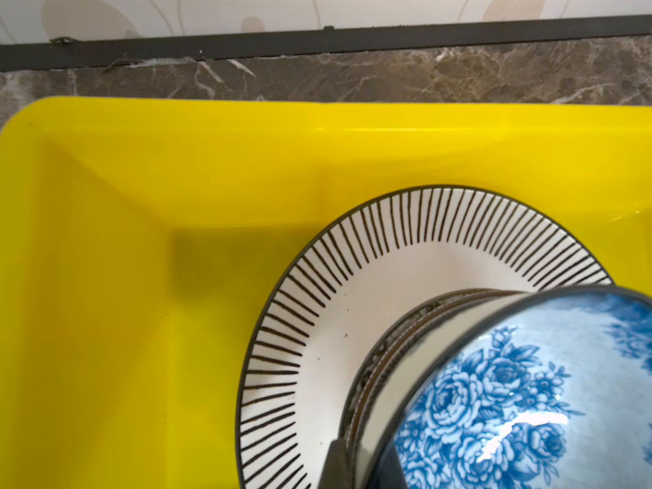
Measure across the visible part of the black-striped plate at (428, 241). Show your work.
Physical size ≈ 17.2 cm
Opposite edges: (237, 455), (525, 206)
Size in the image = √((525 − 237)² + (455 − 206)²) = 381 px
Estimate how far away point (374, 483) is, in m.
0.074
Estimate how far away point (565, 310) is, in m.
0.102
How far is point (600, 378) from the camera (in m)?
0.115
